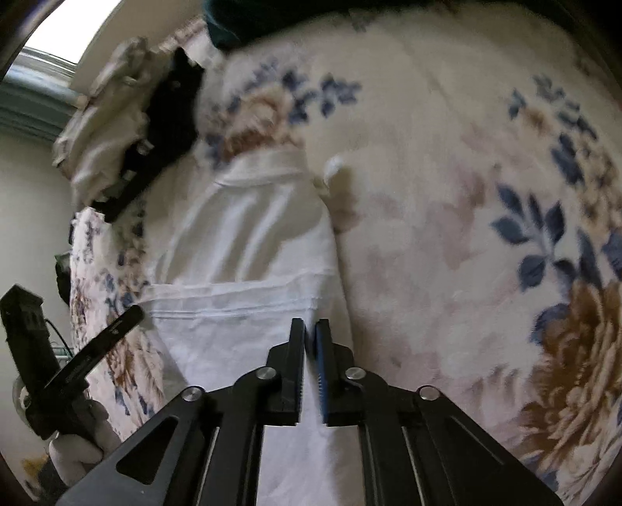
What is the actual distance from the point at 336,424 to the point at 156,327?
0.770 feet

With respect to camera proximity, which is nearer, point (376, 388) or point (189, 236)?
point (376, 388)

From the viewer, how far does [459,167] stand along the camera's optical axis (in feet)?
0.49

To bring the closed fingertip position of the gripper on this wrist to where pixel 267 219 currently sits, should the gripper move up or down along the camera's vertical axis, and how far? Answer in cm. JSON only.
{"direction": "up", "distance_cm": 7.1}

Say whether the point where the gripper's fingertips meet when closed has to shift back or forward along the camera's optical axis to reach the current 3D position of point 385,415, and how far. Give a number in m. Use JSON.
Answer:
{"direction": "back", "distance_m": 0.073}

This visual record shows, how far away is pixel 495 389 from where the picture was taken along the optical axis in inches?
4.49

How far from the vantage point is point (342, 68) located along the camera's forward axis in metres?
0.20

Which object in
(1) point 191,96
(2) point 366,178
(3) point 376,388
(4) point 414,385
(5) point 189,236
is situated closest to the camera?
(3) point 376,388

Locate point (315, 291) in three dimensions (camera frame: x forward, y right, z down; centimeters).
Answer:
(16.1, 0.4, 2.0)

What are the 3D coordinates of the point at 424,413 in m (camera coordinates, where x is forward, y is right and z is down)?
(0.056, 0.035, 0.047)

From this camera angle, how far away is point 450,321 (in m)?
0.14

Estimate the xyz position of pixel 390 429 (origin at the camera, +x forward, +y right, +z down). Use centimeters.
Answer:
(5.1, 2.2, 4.6)

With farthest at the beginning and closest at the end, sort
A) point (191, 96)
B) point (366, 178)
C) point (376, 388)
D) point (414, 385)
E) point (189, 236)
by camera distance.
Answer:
point (191, 96), point (189, 236), point (366, 178), point (414, 385), point (376, 388)

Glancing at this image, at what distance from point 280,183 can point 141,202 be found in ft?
1.15

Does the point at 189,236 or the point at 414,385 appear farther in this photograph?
the point at 189,236

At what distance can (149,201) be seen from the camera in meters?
0.35

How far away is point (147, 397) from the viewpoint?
0.891 feet

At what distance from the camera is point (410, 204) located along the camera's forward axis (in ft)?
0.55

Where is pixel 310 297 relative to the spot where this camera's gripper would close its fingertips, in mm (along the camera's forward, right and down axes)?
(31, -1, -13)

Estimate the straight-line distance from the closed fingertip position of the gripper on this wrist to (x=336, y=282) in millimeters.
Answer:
49

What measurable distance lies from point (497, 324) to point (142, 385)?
1.512 feet

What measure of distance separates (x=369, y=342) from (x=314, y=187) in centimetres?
12.8

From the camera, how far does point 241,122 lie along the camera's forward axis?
262 mm

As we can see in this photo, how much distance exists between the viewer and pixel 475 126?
144 millimetres

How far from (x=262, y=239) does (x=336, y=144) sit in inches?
4.27

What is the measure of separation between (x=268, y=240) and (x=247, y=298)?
0.05 meters

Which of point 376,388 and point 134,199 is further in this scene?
point 134,199
